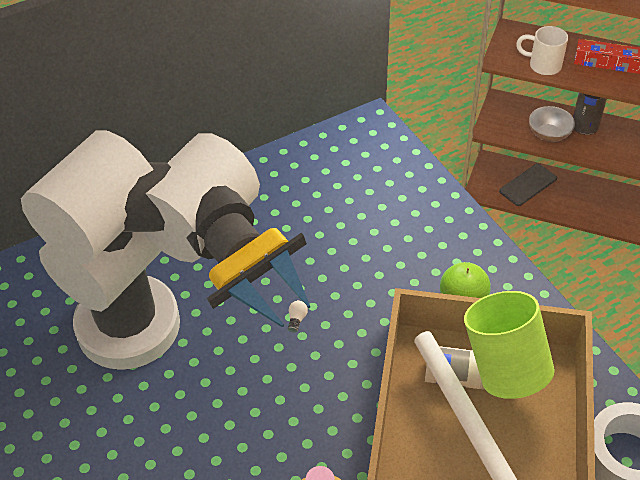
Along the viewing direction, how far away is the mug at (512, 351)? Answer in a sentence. The depth is 1.13 m.
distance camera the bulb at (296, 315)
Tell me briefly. Somewhere near 1.04 m.
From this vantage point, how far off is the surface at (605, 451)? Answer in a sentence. It's 1.15 m away.
